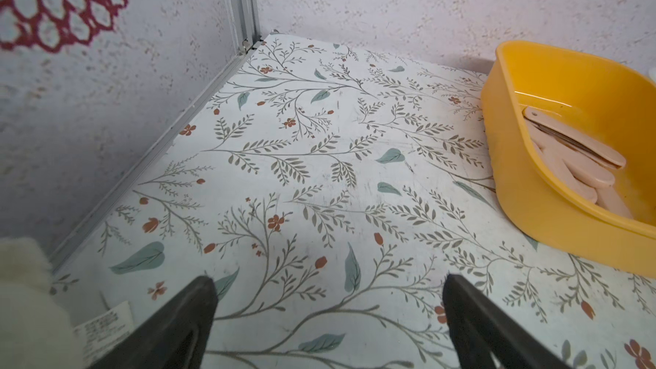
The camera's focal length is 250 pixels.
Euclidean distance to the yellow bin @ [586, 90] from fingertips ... 39.9cm
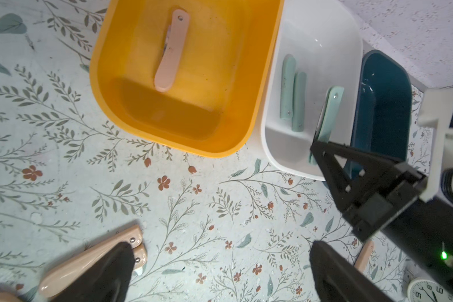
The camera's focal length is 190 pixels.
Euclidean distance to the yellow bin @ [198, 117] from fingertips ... 18.6cm
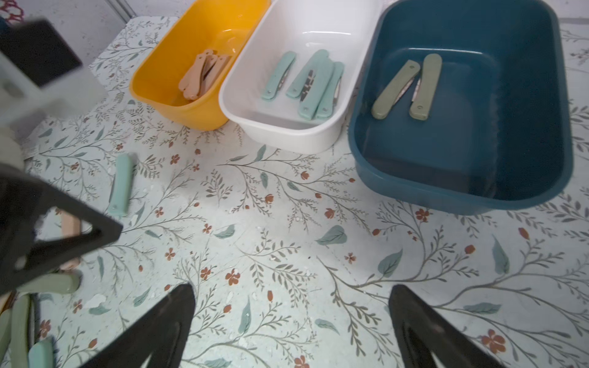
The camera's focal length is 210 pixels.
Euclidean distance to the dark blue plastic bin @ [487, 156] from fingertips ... 26.4cm
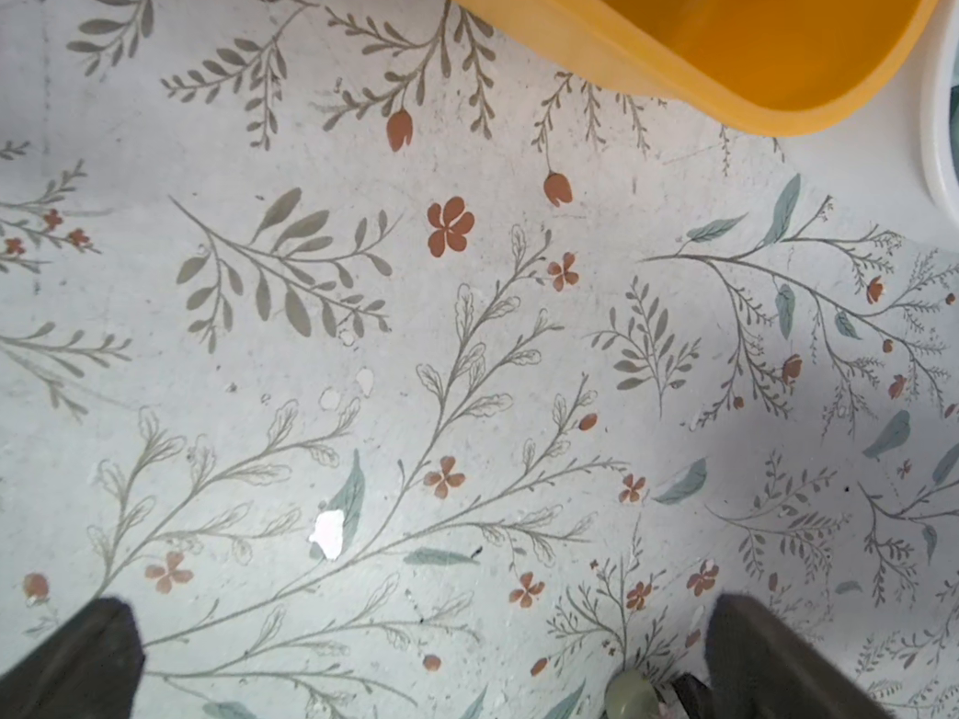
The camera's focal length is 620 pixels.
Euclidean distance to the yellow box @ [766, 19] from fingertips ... 17.1cm
